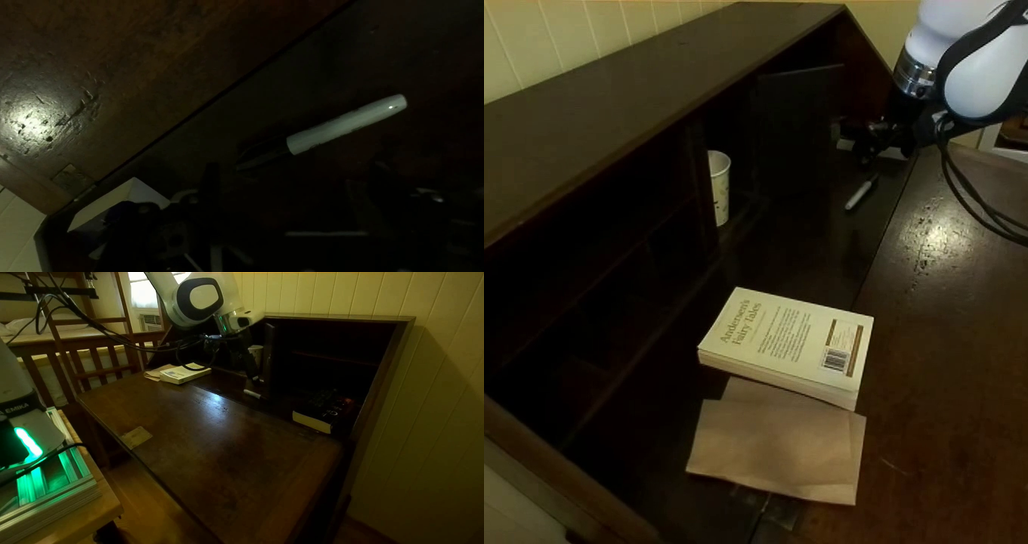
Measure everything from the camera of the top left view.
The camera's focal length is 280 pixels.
[INFO] estimated width of the marker seen at (329,131): 1.5 centimeters.
[INFO] est. length of the marker seen at (329,131): 13.8 centimeters.
